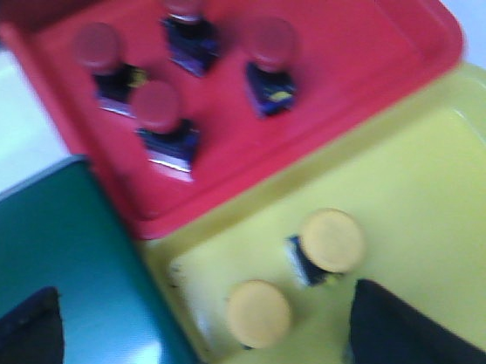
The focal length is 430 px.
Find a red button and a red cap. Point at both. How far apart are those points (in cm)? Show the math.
Red button: at (271, 38), depth ≈ 29.5 cm
Red cap: at (155, 102), depth ≈ 28.6 cm
Gap across the image ≈ 9.0 cm
Depth gap = 29.5 − 28.6 = 0.9 cm
Straight-line distance = √(gap across the image² + depth gap²) = √(9.0² + 0.9²) = 9.0 cm
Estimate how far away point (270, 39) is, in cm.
29.5
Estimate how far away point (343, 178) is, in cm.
34.6
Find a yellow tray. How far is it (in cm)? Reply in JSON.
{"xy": [407, 172], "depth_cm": 34.6}
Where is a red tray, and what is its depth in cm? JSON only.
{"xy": [370, 51], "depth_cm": 37.8}
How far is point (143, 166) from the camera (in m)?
0.355
